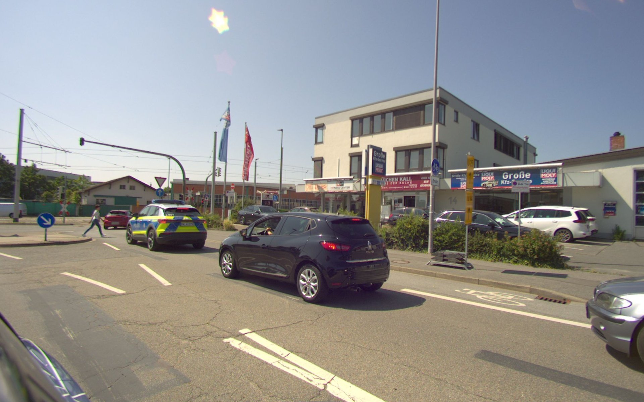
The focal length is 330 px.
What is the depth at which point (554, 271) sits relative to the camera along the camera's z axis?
8.84 meters

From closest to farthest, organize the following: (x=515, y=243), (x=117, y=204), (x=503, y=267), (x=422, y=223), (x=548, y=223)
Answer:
(x=503, y=267) → (x=515, y=243) → (x=422, y=223) → (x=548, y=223) → (x=117, y=204)

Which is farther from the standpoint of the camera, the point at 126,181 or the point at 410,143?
the point at 126,181

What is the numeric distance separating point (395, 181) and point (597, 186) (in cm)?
1181

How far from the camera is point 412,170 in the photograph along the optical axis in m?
27.4

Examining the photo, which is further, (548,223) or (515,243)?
(548,223)

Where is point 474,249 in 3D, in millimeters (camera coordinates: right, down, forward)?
(5046, 1555, 10713)

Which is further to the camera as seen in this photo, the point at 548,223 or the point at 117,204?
the point at 117,204

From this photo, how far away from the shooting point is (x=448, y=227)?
11.2 m

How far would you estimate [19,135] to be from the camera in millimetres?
29572

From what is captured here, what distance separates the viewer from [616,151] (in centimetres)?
1837

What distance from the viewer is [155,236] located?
1113cm

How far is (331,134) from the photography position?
112ft

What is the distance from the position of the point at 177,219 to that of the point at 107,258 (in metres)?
2.37

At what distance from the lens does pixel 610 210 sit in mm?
18594

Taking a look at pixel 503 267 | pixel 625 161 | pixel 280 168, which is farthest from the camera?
pixel 280 168

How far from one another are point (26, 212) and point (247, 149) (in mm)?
35851

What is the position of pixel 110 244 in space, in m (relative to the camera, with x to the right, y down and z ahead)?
(-8.45, 1.75, 13.68)

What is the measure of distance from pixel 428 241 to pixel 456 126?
19.9m

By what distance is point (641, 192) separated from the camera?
58.7 ft

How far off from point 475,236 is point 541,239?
1.87m

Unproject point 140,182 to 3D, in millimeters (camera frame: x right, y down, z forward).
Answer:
(-34248, -3331, 64714)

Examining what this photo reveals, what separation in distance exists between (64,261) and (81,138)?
21.2 meters
